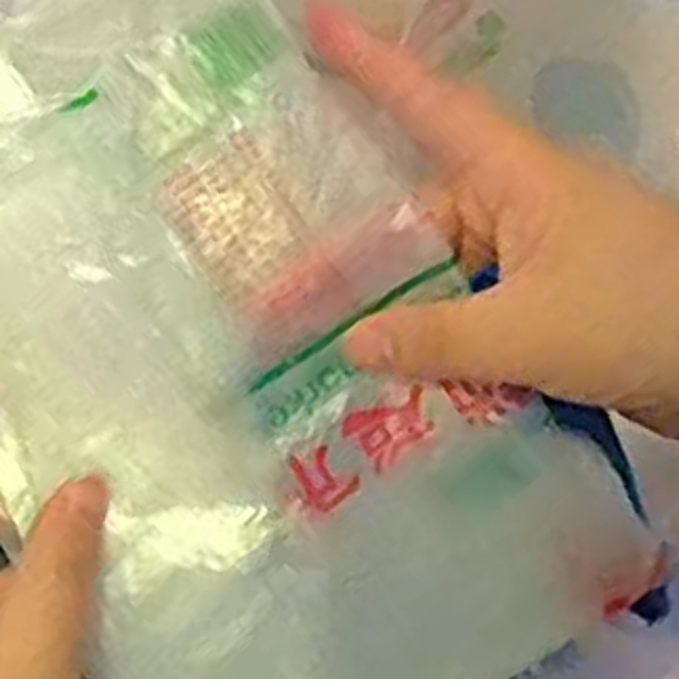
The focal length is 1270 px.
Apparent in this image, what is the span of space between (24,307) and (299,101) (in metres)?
0.101

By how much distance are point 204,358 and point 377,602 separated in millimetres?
85

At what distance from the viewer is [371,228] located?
375mm

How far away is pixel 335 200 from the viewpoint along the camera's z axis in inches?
14.72

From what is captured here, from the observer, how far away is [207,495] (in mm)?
355

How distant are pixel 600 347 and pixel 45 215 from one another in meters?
0.157

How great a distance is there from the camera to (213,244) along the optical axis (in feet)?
1.216

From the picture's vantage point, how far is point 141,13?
0.375 meters

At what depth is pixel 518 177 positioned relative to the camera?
361 millimetres

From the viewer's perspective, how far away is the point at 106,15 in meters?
0.376

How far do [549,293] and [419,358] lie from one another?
0.132 ft

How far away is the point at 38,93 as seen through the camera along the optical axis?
1.218 feet

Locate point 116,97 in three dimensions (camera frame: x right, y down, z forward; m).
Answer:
(-0.065, -0.071, 0.364)

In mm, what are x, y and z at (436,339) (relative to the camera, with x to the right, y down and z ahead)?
(27, 0, 361)

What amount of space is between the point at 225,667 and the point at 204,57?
175mm

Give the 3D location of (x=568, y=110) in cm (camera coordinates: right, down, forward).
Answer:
(14.3, -14.4, 81.1)

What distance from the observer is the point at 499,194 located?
1.197ft

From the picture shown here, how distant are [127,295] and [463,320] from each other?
0.094 metres
